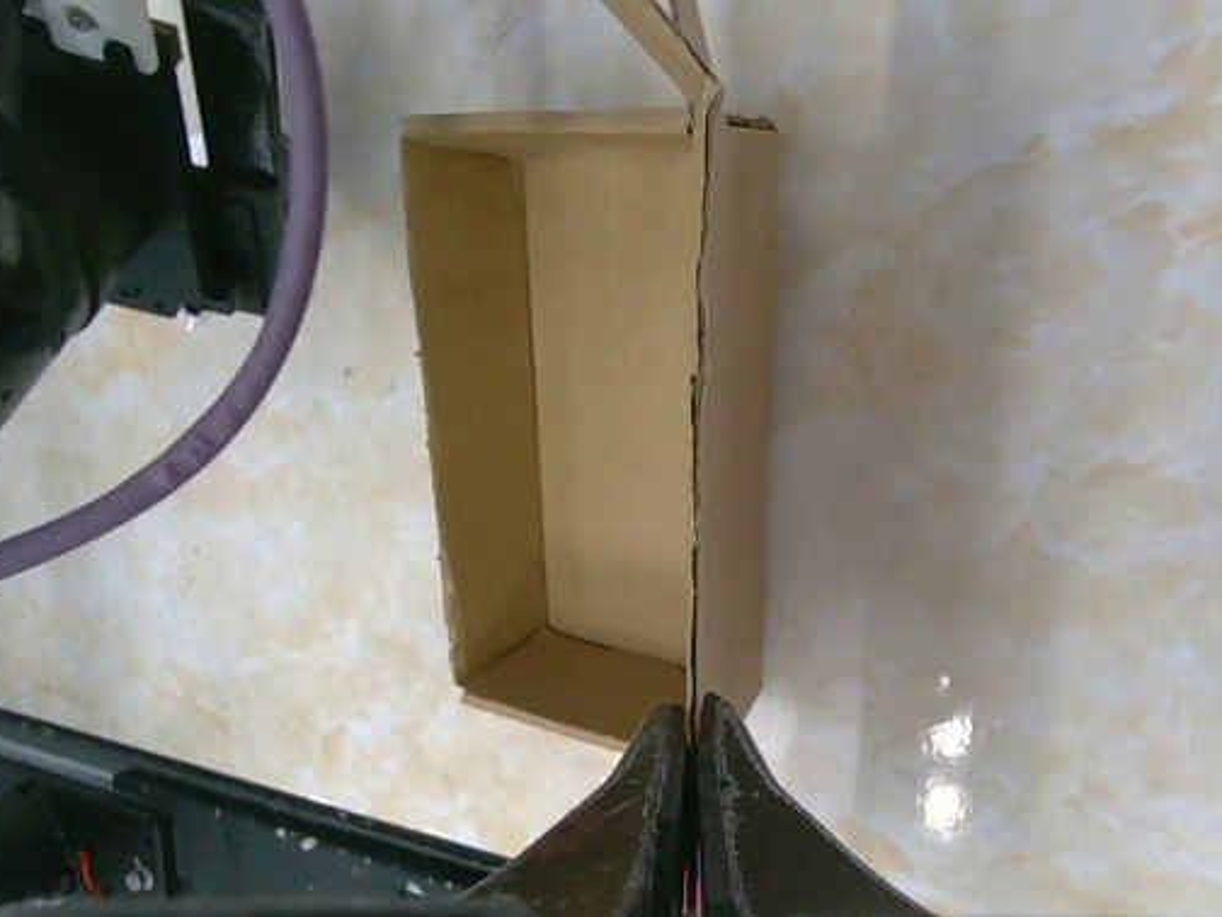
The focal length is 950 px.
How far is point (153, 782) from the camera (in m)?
0.489
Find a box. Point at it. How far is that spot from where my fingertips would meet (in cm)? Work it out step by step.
Where the fingertips would meet: at (696, 717), depth ≈ 14.9 cm
Box: at (587, 251), depth ≈ 30.5 cm
Forward = object depth - fingertip depth = 30.5 - 14.9 = 15.6 cm
Right of the fingertips ≈ -3.9 cm
Down from the fingertips ≈ -12.9 cm
Total distance = √(forward² + right² + down²) = √(15.6² + (-3.9)² + (-12.9)²) = 20.6 cm
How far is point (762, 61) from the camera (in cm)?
29.2
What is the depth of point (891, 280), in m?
0.288
